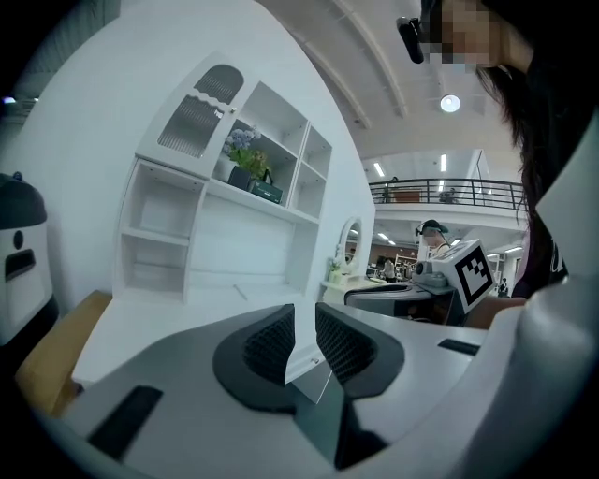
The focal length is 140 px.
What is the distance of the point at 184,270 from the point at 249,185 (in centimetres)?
47.1

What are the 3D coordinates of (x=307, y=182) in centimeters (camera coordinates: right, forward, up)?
(4.8, 105.8, 42.2)

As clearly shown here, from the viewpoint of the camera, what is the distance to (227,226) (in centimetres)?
76.6

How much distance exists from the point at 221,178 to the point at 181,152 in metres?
0.325

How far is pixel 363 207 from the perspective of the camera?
209.4cm

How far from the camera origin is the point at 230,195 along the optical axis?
2.055ft

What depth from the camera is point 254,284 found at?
88.5 cm

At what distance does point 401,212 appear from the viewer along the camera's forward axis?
140.77 inches

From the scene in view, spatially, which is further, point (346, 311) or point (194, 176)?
point (194, 176)

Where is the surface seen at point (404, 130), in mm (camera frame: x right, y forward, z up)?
(3727, 3682, 3846)

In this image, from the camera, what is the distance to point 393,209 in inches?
145.20

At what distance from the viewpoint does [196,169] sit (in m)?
0.421

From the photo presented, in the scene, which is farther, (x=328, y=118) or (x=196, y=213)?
(x=328, y=118)

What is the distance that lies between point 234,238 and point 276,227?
1.007 feet

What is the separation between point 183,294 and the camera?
0.447 meters

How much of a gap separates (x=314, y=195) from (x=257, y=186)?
496mm

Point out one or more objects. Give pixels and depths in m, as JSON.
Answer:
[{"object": "dark green pack", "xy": [266, 193], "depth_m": 0.652}]

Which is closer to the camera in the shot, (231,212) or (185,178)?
(185,178)
